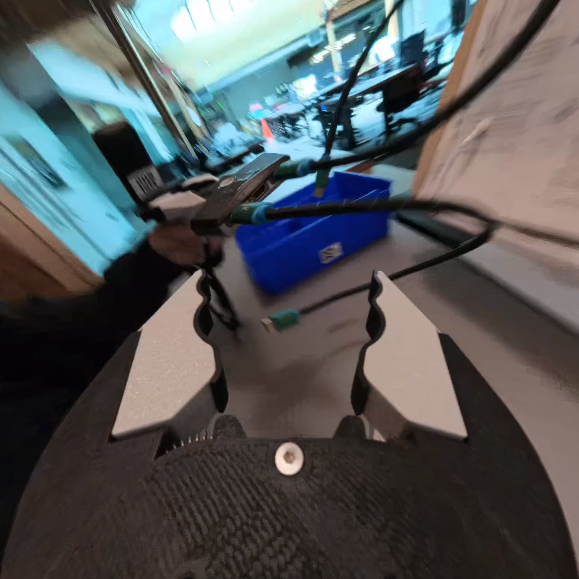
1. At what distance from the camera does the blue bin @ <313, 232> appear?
about 41.7 centimeters
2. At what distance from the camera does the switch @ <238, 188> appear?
about 18.7 centimeters
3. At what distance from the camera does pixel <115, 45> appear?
about 443.8 centimeters
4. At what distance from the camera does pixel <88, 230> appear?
about 388.5 centimeters
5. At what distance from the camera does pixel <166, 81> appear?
about 479.6 centimeters
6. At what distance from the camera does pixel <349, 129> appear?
about 375.1 centimeters
